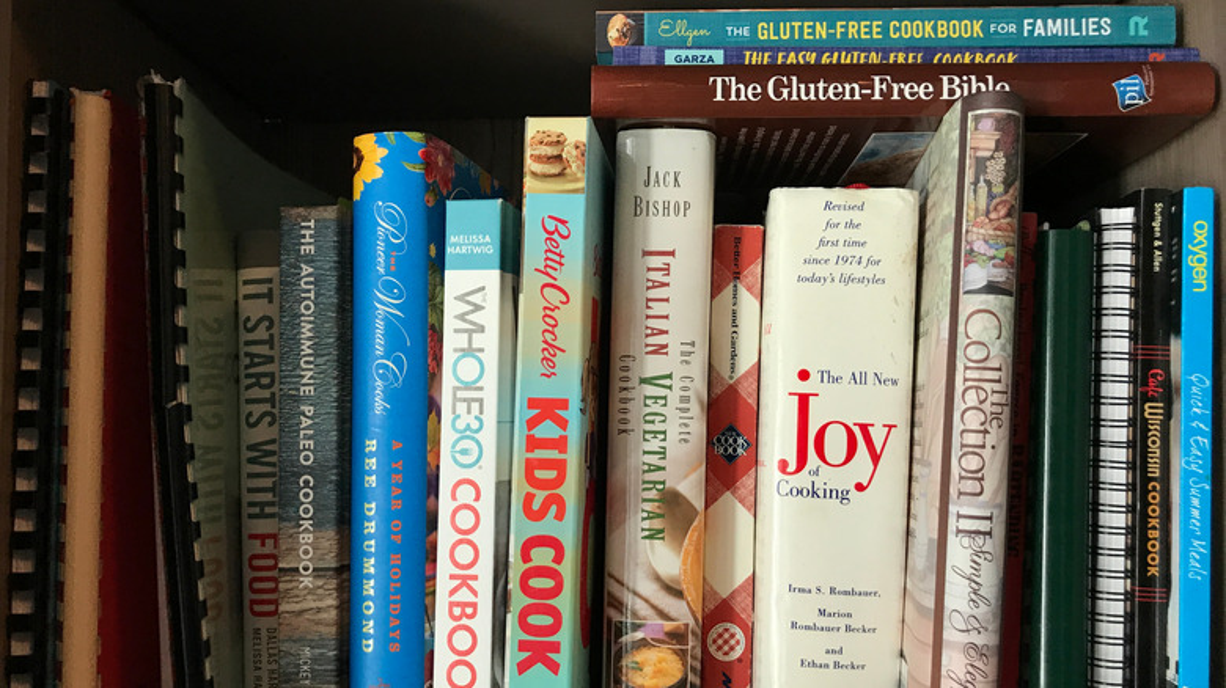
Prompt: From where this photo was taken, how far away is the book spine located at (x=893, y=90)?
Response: About 41.7 cm.

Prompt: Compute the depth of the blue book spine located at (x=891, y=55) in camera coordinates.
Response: About 43.8 cm.

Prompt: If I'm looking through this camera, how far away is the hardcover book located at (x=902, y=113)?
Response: About 41.9 cm.

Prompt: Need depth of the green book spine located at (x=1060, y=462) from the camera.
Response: About 40.5 cm.

